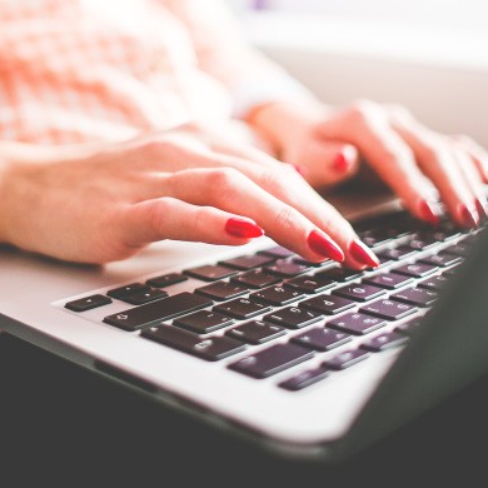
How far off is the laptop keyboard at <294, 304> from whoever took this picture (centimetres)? 49.6 cm
